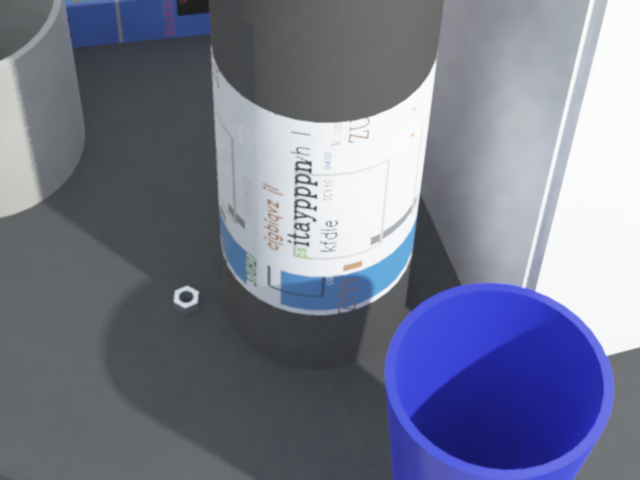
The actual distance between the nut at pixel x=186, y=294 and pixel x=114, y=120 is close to four inches.
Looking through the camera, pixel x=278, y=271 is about twenty-one inches away.
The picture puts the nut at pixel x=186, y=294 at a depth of twenty-four inches.
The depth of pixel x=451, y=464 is seventeen inches.
